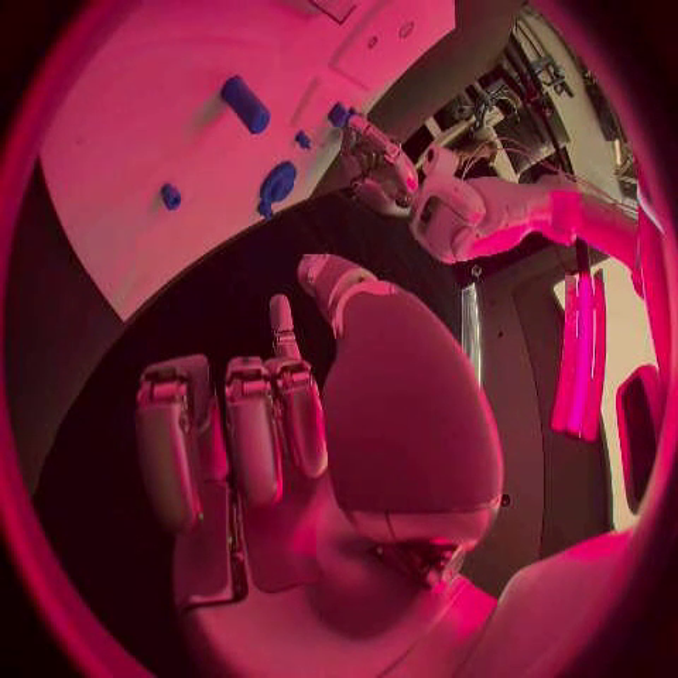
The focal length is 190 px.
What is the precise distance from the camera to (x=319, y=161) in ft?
0.92

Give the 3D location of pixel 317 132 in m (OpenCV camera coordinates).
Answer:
(-0.022, -0.222, 0.197)

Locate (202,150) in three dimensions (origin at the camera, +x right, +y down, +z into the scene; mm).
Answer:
(-106, -122, 102)

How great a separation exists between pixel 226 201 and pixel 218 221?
0.03 m

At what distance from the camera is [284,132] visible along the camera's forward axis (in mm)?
158

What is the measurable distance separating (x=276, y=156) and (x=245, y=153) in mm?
54

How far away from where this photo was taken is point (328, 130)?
211mm

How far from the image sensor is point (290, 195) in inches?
12.28

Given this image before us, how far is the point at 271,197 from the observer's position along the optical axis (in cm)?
23.6

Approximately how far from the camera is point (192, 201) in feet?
0.44

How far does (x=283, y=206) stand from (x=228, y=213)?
0.15 m

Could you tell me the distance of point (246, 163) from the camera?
0.16 meters

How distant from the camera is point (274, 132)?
0.15m

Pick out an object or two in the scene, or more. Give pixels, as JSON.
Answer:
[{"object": "blue cylinder", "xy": [242, 103]}]
